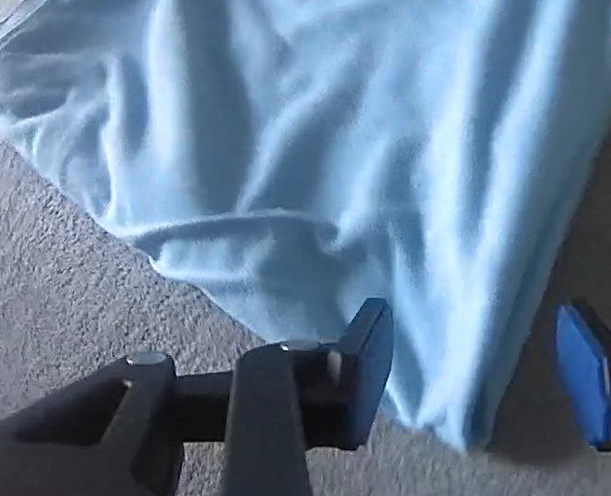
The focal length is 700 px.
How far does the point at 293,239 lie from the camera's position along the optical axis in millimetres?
224

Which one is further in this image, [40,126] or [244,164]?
[40,126]

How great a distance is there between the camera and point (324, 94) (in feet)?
0.818

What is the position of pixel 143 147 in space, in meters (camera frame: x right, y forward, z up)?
(-0.065, 0.269, 0.037)

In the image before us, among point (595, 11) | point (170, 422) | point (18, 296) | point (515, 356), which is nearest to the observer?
point (170, 422)

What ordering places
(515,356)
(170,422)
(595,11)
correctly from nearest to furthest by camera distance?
1. (170,422)
2. (515,356)
3. (595,11)

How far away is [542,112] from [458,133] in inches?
1.10

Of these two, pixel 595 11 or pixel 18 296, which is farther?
pixel 18 296

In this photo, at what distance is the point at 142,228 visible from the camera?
0.248 m

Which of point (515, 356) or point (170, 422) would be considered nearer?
point (170, 422)

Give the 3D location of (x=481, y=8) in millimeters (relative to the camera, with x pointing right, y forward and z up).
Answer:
(65, 244, 89)

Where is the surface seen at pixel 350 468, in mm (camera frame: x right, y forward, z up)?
(11, 196, -64)

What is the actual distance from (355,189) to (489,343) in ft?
0.228

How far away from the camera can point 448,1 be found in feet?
0.831

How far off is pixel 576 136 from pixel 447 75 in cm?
5.2

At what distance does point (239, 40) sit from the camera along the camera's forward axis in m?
0.281

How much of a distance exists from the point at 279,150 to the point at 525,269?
0.096m

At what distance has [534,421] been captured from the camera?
0.184 meters

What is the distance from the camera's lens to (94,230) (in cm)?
27.2

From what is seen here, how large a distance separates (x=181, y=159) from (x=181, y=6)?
0.293 ft

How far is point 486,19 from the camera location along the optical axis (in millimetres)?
240

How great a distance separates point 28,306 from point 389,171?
154 millimetres

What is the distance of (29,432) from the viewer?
0.083 meters
